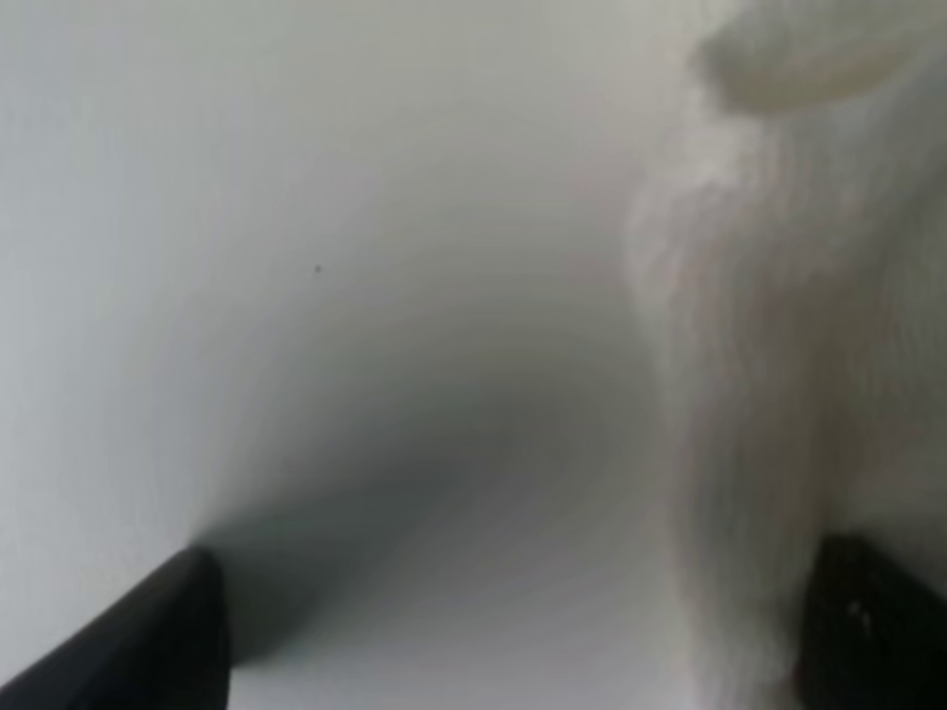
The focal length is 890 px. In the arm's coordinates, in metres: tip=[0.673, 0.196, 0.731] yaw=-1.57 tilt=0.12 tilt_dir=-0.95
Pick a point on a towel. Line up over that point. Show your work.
Towel: pixel (770, 385)
Spot straight below the gripper: (506, 578)
Offset right in the picture: about 0.032 m
Offset up in the picture: about 0.029 m
Picture right, in the arm's axes = (cos(yaw), sin(yaw)) = (cos(-1.57), sin(-1.57)) = (0.001, -1.000)
Picture up, in the arm's axes = (-sin(yaw), cos(yaw)) = (1.000, 0.001)
Move = offset right * picture right + offset up * picture up = 0.032 * (0.001, -1.000) + 0.029 * (1.000, 0.001) = (0.029, -0.032) m
New position = tip + move = (0.673, 0.196) + (0.029, -0.032) = (0.702, 0.164) m
Distance to move = sqrt(0.029^2 + (-0.032)^2) = 0.043 m
Lined up before moving (within 0.02 m)? 0.043 >= 0.02, so no
